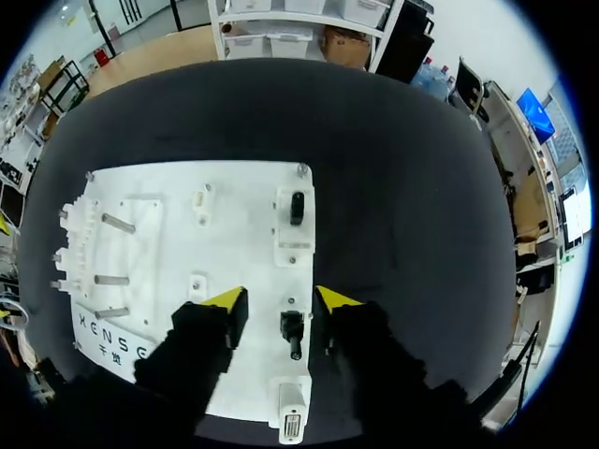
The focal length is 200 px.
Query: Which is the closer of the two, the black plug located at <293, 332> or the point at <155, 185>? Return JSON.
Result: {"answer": "black plug located at <293, 332>"}
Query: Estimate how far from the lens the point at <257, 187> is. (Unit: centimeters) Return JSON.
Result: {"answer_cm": 17.1}
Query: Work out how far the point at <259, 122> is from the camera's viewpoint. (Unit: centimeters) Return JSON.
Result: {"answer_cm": 20.0}
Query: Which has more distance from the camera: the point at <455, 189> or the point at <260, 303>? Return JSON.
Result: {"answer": "point at <455, 189>"}
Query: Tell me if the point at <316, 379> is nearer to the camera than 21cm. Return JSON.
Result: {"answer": true}
